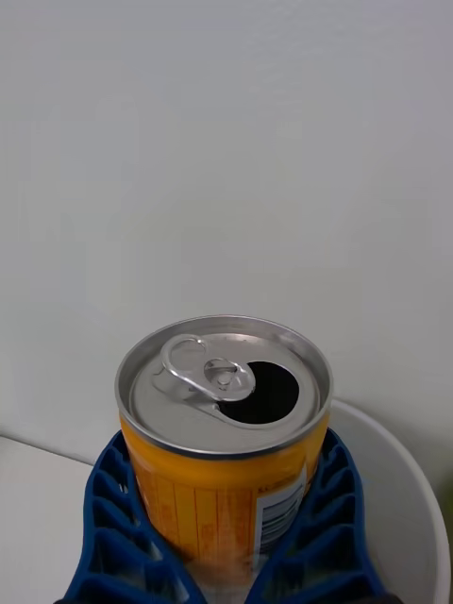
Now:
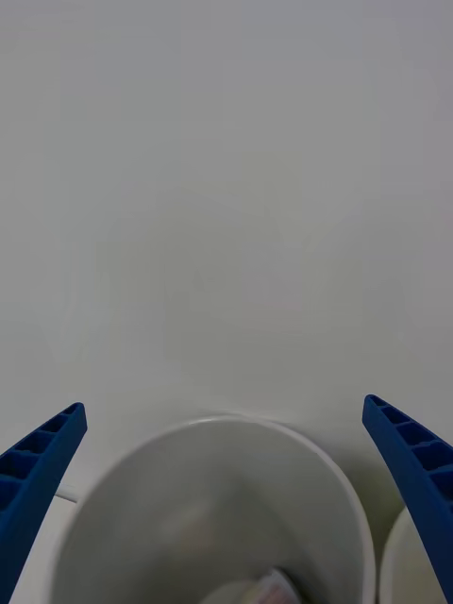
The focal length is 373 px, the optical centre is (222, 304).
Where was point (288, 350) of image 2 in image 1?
[334, 316]
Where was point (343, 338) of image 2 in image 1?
[392, 301]
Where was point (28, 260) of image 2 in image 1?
[65, 239]
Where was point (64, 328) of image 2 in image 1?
[103, 305]
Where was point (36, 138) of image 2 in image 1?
[68, 112]
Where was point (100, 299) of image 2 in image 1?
[139, 274]
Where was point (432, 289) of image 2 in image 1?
out of view
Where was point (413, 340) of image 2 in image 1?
out of view
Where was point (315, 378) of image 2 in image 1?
[362, 342]
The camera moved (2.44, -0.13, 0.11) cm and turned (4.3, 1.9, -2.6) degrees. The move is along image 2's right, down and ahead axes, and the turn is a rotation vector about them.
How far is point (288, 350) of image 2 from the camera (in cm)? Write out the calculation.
In image 1: (334, 316)
Lens distortion: small
Corrected for the turn = (334, 316) rotated by (-4.3, -1.9, 2.6) degrees = (320, 349)
Shift in x = 320 − 288 = 32 px
Pixels from centre = 320 − 222 = 98 px
Depth = (focal length × move right − pixels from centre × move ahead) ÷ shift = (373 × 2.44 − 98 × 0.11) ÷ 32 = (910.12 − 10.78) ÷ 32 = 899.34 ÷ 32 = 28.1 cm
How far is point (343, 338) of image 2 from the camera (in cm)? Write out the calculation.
In image 1: (392, 301)
Lens distortion: small
Corrected for the turn = (392, 301) rotated by (-4.3, -1.9, 2.6) degrees = (377, 336)
Shift in x = 377 − 343 = 34 px
Pixels from centre = 377 − 222 = 155 px
Depth = (focal length × move right − pixels from centre × move ahead) ÷ shift = (373 × 2.44 − 155 × 0.11) ÷ 34 = (910.12 − 17.05) ÷ 34 = 893.07 ÷ 34 = 26.3 cm
